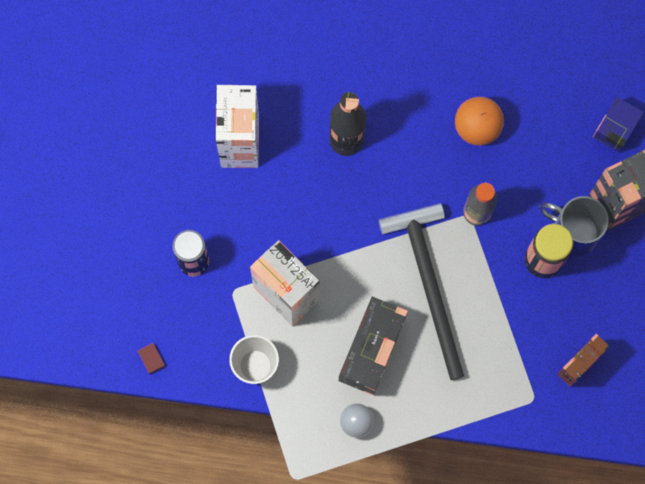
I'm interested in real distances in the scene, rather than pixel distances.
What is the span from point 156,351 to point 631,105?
0.918m

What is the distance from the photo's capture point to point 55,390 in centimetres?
361.1

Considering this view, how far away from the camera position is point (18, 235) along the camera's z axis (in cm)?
306.7

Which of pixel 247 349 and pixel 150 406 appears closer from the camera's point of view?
pixel 247 349

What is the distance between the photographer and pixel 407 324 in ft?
9.961

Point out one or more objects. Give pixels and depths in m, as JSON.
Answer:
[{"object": "block", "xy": [151, 358], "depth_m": 3.006}]

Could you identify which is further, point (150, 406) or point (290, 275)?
point (150, 406)

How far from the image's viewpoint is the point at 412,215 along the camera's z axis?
3.050 m

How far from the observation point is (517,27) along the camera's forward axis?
3.154 metres

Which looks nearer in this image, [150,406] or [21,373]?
[21,373]

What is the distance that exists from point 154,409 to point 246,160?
764mm

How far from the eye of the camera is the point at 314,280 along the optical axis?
287.1 cm

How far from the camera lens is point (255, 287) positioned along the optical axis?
302.0cm

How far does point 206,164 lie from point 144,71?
202 millimetres

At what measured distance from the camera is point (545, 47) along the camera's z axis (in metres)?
3.146

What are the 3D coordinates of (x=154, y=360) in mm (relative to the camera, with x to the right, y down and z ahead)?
(-283, 200, 3005)

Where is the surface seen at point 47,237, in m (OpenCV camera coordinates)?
(-0.472, -0.008, 3.066)

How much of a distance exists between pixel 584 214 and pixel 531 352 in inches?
10.11
